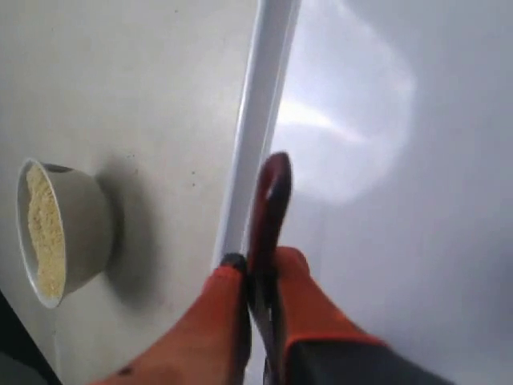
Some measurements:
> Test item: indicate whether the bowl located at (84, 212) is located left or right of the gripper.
Left.
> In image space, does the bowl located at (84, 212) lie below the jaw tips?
No.
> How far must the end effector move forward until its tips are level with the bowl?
Roughly 0.182m.
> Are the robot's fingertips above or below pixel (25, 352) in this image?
Above.
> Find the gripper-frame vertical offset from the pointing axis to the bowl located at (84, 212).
0.061m down.
